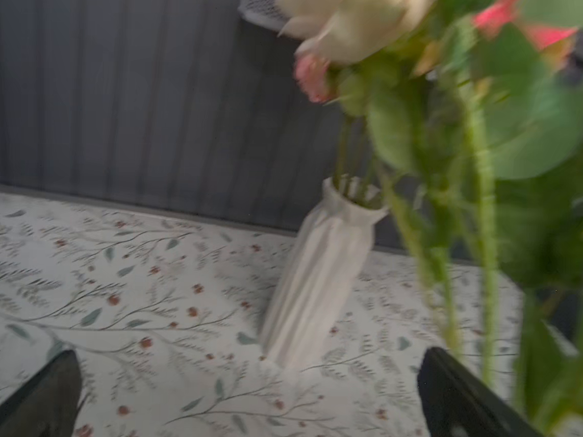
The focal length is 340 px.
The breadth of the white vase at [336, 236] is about 3.0 in.
